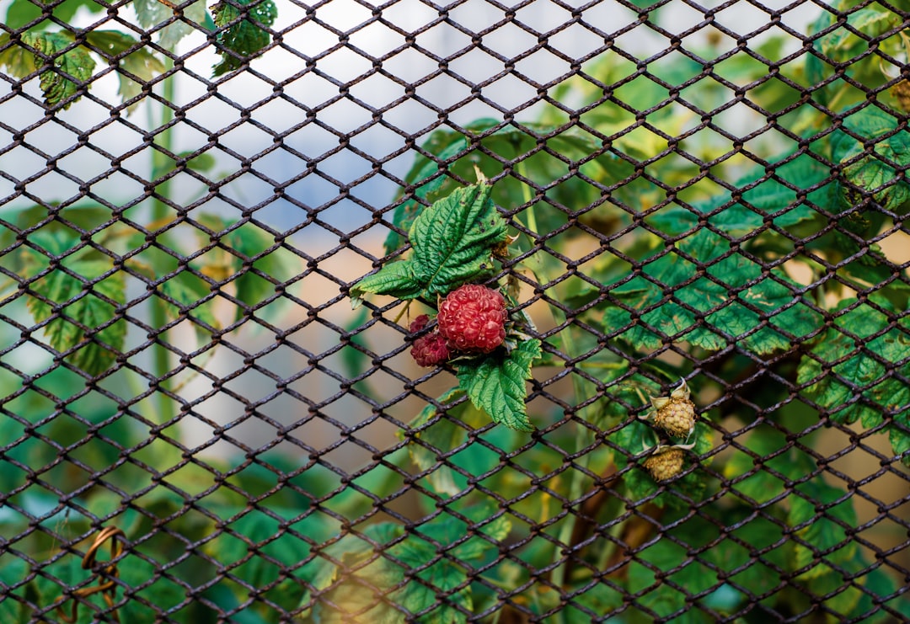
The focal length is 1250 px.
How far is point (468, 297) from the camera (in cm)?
35.2
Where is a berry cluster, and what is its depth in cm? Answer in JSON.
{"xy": [674, 427], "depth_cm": 38.3}
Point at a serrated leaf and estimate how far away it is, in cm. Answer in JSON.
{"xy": [443, 248], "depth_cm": 35.9}
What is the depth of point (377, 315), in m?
0.370
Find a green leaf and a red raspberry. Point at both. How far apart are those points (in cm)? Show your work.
Green leaf: pixel (719, 292), depth ≈ 39.3 cm
Red raspberry: pixel (473, 318), depth ≈ 34.9 cm
Offset across the image ≈ 7.9 cm
Depth offset = 39.3 - 34.9 = 4.4 cm
Total distance = √(offset across the image² + depth offset²) = √(7.9² + 4.4²) = 9.0 cm
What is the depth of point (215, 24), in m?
0.368
